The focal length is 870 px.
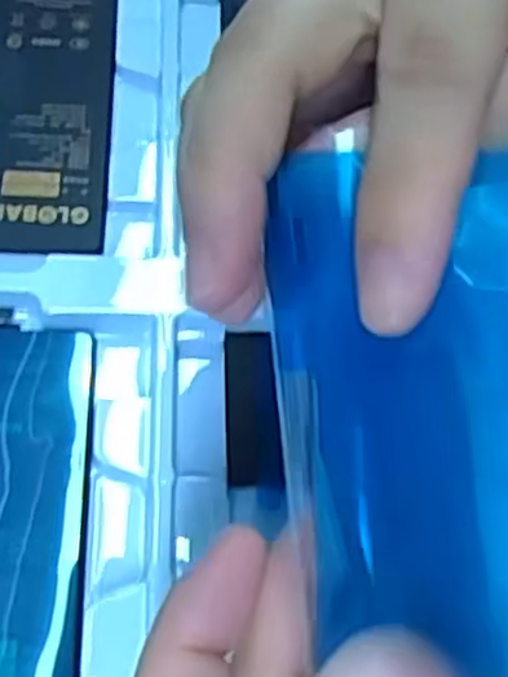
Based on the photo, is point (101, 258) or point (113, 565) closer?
point (113, 565)

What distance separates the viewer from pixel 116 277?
0.807 ft

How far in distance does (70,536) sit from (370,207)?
127 millimetres

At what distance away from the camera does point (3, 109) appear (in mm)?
274

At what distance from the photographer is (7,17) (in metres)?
0.29

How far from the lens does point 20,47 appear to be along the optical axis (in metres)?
0.28

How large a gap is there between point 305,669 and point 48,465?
9.3 cm

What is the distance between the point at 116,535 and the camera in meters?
0.23

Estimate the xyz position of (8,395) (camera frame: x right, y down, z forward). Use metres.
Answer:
(-0.067, 0.015, 0.235)

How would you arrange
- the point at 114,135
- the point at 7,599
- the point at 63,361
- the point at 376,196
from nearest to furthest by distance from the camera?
the point at 376,196
the point at 7,599
the point at 63,361
the point at 114,135

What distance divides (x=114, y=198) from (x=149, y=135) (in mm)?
24

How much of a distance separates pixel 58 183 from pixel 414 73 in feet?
0.48

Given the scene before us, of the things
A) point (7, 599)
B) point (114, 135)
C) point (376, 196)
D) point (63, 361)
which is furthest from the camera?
point (114, 135)

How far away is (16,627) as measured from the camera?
0.21 meters

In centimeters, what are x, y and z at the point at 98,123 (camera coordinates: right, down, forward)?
(-5.0, -6.9, 27.5)

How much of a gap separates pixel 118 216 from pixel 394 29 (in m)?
0.13

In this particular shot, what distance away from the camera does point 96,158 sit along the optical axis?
270 millimetres

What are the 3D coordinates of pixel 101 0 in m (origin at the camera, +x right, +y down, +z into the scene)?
(-0.054, -0.119, 0.299)

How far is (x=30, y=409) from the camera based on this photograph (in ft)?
0.77

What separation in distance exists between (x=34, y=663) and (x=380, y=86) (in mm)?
154

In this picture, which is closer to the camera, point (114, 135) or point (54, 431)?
point (54, 431)

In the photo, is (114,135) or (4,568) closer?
(4,568)

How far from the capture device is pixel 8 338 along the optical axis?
9.52 inches
